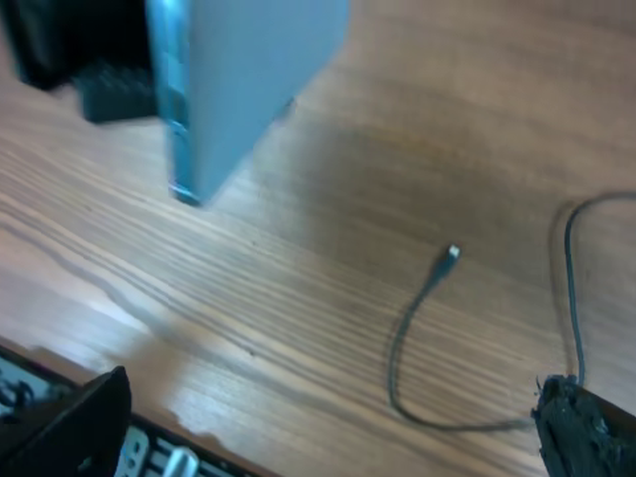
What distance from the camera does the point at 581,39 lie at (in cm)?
37.7

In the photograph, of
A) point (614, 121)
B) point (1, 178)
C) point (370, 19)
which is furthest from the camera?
point (1, 178)

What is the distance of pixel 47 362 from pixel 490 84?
55.1cm

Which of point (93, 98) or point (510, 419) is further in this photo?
point (510, 419)

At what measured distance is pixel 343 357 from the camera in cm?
41.2

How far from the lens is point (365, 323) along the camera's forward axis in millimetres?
409

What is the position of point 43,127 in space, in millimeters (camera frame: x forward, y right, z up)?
(505, -318, 128)

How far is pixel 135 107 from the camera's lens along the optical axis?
174 millimetres

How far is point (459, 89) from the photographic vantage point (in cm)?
40.0

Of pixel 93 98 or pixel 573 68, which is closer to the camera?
pixel 93 98

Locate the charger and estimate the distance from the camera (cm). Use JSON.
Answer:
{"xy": [452, 255], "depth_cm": 39.2}

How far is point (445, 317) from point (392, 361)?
64 mm

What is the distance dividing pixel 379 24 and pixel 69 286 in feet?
1.423

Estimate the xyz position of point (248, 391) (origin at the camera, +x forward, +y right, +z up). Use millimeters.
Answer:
(432, -69, -153)

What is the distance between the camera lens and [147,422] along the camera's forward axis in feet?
1.486

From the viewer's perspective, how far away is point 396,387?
399mm

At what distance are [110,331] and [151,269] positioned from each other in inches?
3.27

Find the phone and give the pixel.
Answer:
[245,92]

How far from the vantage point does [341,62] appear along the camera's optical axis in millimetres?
427
